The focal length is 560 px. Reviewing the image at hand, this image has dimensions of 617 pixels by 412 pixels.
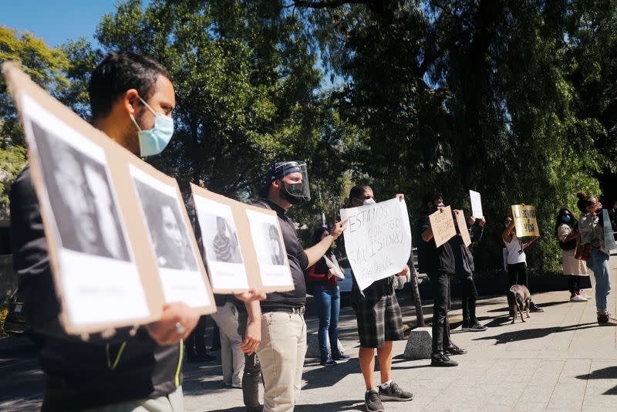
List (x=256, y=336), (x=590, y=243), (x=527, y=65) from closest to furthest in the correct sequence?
(x=256, y=336)
(x=590, y=243)
(x=527, y=65)

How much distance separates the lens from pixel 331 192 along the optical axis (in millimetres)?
29625

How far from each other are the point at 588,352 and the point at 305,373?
3343 mm

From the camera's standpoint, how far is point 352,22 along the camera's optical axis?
1406 cm

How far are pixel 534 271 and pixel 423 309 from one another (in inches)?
140

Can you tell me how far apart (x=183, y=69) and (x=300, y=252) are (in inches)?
750

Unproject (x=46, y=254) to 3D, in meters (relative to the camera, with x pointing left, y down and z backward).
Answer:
(0.64, 0.12, -1.38)

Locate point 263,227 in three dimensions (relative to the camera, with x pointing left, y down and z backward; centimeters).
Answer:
(24, 11, -293)

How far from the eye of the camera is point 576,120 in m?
14.9

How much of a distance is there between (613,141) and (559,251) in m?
20.1

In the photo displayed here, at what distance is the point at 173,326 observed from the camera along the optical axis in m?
1.40

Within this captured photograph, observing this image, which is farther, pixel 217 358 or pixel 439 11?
pixel 439 11

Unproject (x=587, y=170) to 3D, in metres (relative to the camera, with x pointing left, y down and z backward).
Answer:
(-7.86, -1.01, -15.77)

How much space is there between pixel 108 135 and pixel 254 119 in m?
20.9

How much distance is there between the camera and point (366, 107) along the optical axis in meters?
11.2

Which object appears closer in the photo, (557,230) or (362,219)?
(362,219)

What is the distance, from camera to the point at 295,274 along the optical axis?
3588 mm

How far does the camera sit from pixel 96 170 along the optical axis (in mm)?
1327

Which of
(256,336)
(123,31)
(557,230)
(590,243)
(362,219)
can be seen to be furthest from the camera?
(123,31)

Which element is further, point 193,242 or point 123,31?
point 123,31

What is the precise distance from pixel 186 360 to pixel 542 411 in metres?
5.51

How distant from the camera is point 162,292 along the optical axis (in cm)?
136

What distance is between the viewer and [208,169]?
23328 mm
